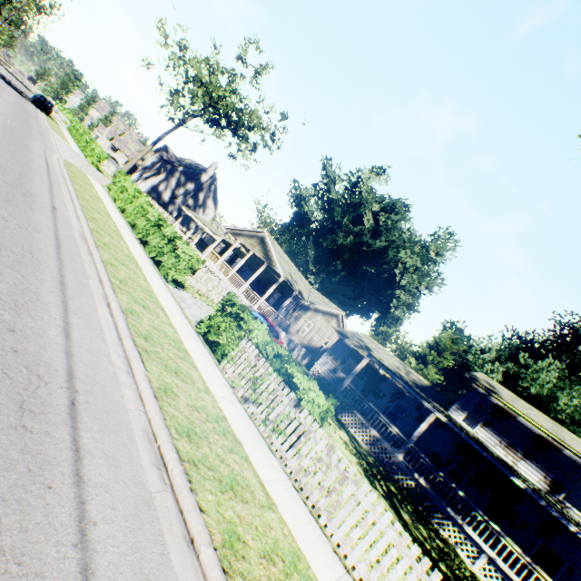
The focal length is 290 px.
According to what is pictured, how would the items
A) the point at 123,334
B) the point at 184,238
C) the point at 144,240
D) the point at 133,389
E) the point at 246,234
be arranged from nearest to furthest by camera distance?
the point at 133,389 → the point at 123,334 → the point at 144,240 → the point at 246,234 → the point at 184,238

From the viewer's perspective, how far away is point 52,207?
928cm

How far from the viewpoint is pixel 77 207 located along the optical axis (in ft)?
37.1

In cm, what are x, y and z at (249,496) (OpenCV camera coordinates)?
(-67, 333, 471)

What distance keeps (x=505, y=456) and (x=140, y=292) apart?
889 inches

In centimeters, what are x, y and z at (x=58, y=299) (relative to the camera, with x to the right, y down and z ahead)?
(-427, 16, 535)

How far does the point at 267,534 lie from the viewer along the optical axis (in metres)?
4.30

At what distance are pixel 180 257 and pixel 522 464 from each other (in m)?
22.8

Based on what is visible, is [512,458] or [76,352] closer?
[76,352]

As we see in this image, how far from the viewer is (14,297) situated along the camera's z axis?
4.46 metres

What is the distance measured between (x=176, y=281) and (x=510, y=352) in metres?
45.8

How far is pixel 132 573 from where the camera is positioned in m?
2.67

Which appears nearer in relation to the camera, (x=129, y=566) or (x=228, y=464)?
(x=129, y=566)

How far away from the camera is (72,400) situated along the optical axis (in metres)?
3.72

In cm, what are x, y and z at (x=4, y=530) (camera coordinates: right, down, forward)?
(-219, 184, 223)

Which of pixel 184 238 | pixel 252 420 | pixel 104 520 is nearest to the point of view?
pixel 104 520

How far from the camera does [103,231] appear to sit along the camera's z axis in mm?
11219

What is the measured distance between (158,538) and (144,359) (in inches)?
127

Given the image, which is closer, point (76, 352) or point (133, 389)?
point (76, 352)

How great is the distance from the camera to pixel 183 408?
5336 millimetres

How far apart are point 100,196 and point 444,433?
2680 cm

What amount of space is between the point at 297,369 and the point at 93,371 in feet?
16.8

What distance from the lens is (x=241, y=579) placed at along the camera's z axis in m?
3.33
